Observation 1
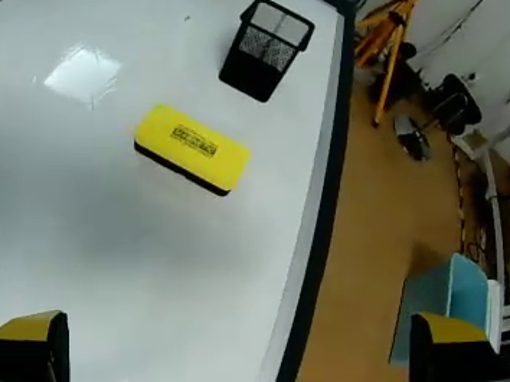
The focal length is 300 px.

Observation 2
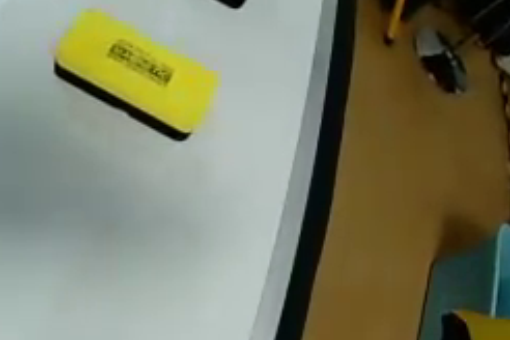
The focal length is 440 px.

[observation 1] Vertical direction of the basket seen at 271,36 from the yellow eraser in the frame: up
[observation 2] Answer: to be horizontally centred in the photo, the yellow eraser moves right.
